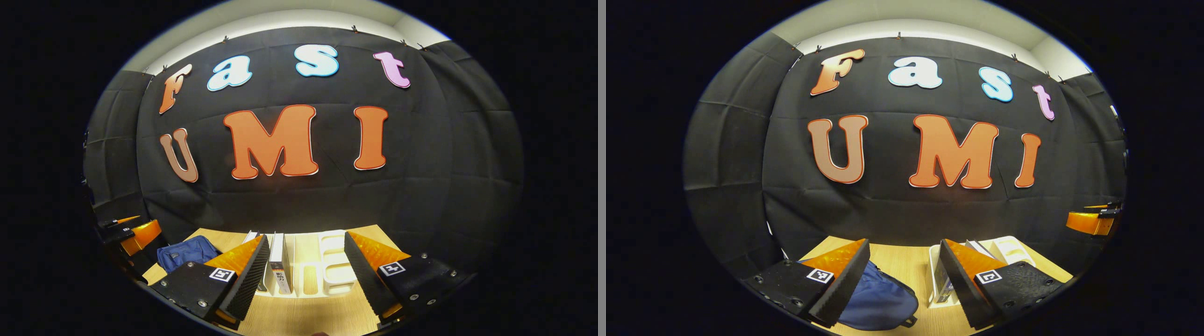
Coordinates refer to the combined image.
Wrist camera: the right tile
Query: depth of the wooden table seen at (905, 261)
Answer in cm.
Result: 59.2
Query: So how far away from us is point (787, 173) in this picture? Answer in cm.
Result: 59.1
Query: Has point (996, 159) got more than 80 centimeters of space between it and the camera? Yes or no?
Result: No.
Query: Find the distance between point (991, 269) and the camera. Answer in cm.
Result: 6.7
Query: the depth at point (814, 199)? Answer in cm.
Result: 64.6
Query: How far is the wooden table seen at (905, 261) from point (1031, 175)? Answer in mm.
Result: 820
